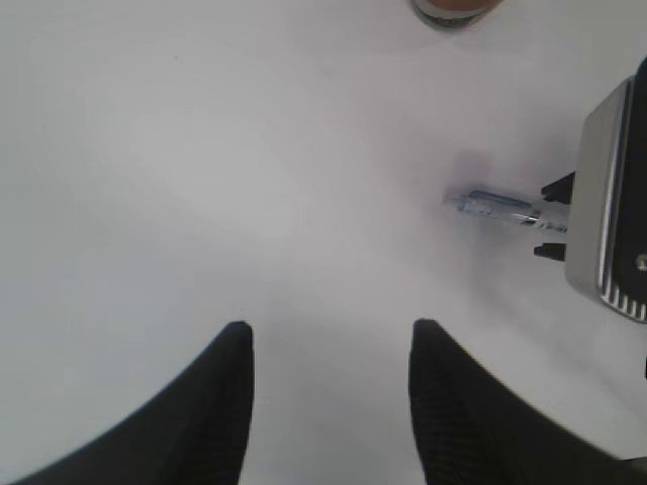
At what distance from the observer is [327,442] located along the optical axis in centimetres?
29.2

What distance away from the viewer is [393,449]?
299 mm

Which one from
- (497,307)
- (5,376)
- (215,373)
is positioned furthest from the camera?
(497,307)

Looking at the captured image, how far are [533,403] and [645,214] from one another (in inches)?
7.91

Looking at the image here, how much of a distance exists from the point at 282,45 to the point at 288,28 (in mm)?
11

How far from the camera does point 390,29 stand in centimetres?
30.0

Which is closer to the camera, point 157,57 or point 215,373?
point 215,373

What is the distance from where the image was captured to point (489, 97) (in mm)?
311

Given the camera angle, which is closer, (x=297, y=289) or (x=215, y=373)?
(x=215, y=373)

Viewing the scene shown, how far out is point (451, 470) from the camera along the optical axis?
8.9cm

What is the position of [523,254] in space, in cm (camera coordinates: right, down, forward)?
(12.5, 1.8, 31.5)

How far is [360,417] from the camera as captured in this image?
29.5 cm

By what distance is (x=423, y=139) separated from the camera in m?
0.304

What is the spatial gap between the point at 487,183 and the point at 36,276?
0.865ft

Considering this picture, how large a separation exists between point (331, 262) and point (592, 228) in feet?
0.512

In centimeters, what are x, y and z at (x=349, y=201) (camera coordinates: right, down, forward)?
(1.5, -1.5, 29.5)

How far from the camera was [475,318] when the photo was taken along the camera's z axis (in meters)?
0.309

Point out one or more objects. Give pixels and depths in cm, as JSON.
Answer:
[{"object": "pen", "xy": [495, 207], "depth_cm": 30.2}]
